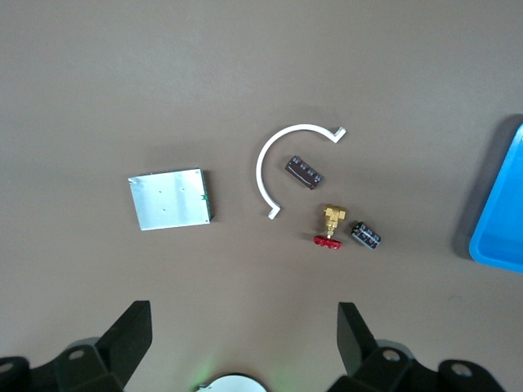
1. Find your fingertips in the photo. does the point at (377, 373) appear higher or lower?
lower
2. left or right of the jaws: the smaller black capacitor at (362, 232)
right
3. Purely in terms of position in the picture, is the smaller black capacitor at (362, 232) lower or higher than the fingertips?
higher
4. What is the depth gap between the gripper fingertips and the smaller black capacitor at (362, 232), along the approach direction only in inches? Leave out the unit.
15.6
